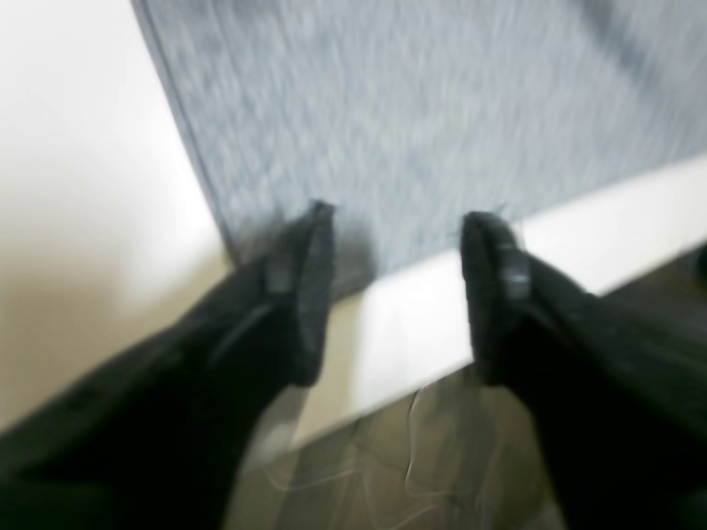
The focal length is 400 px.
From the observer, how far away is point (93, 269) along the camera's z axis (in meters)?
0.155

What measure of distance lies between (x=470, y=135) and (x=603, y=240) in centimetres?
10.4

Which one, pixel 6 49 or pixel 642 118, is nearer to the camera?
pixel 6 49

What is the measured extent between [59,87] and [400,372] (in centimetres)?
16.8

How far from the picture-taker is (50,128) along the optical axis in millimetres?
145

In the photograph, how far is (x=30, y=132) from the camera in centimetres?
14.4

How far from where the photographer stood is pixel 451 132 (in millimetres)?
173

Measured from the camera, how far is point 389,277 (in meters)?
0.179

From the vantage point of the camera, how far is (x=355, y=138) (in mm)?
166

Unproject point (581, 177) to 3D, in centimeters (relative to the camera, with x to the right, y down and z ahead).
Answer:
(11.8, -4.5, 19.5)

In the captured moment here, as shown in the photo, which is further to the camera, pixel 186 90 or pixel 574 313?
pixel 186 90

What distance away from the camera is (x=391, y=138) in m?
0.169

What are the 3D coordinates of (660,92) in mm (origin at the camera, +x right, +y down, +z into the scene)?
(166, -94, 198)

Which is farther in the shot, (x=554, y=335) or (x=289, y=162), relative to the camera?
(x=289, y=162)

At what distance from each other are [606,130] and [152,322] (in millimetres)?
229

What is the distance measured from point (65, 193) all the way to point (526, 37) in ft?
0.640

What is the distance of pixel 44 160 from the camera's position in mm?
146
